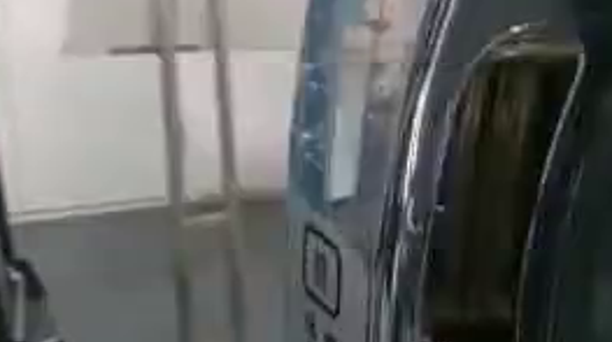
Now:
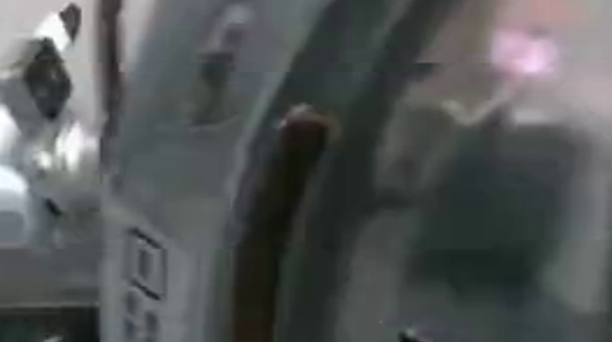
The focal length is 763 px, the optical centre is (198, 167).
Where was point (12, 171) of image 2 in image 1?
out of view
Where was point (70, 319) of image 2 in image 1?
out of view
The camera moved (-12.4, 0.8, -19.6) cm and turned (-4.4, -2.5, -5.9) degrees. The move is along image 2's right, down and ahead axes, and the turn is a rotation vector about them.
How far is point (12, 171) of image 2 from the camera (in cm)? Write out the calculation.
Match in image 1: out of view, so can't triangulate
Depth by eye ≈ 43.6 cm
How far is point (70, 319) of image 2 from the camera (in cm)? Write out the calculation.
Match in image 1: out of view, so can't triangulate
Depth by eye ≈ 123.5 cm
